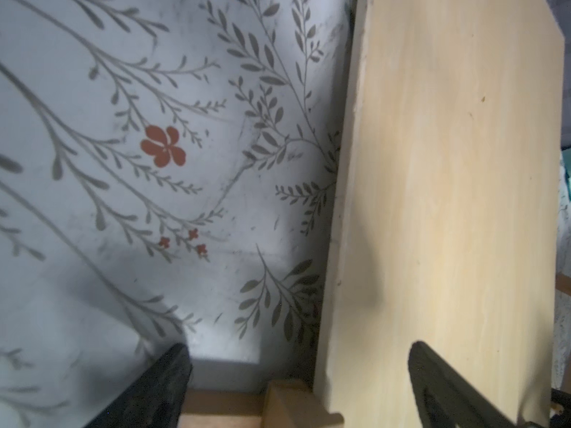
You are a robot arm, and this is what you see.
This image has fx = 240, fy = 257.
Determine the axial distance between the fingertips and the board near [439, 187]. Give it in millimeters. Just the number.
=> 69
do i go right to grab the board near [439, 187]? Reply YES or NO.
=> YES
Teleop question: on the wrist feed, do I drive up or down to aim at the board near [439, 187]?
=> up
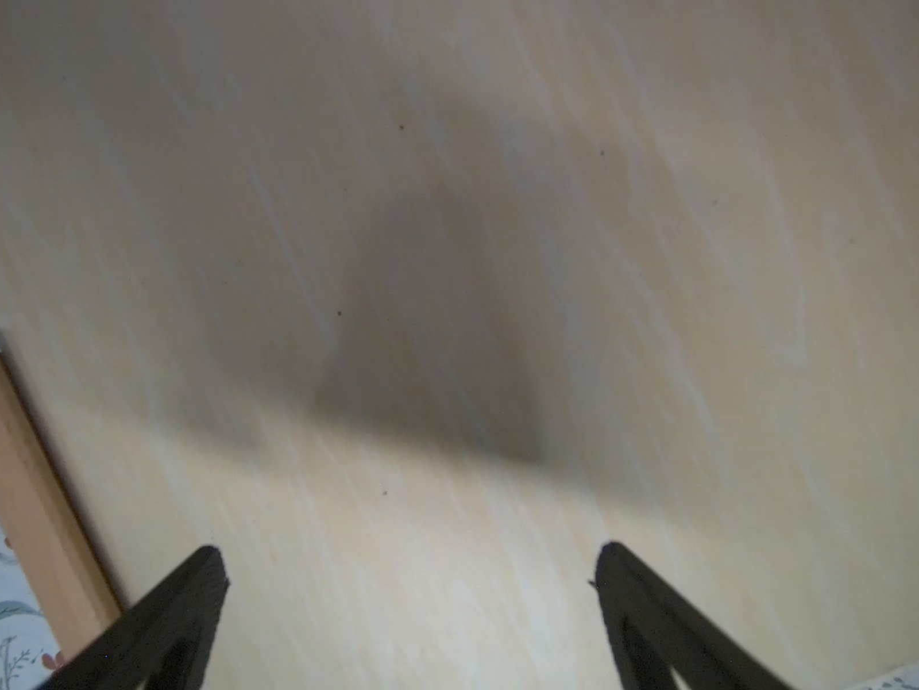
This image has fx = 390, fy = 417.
Determine the axial distance between the fingertips and the top board near [453, 179]. Give it in millimeters. Just the number.
=> 61
do i go right to grab the top board near [453, 179]? Reply YES or NO.
=> YES
Teleop question: on the wrist feed, do I drive up or down to aim at the top board near [453, 179]?
=> up
